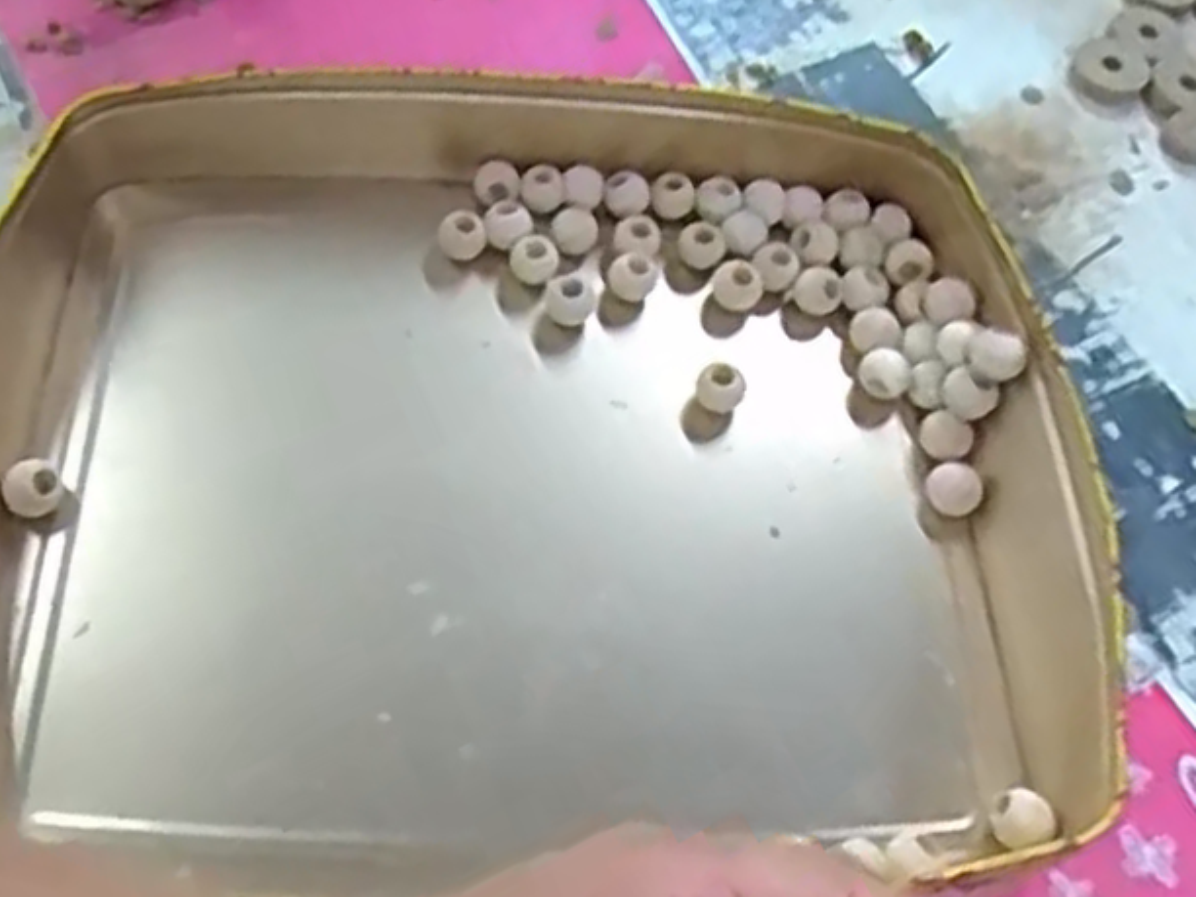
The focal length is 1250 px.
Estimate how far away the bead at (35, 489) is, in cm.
43.5
